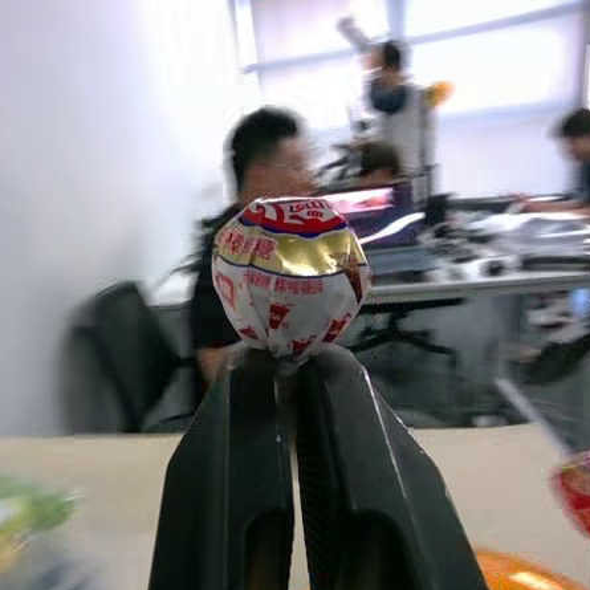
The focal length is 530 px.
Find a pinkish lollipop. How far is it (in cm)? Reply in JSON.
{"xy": [288, 275], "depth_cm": 8.2}
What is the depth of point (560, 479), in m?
0.183
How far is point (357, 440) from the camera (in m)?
0.068
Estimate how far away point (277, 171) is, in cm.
105.7
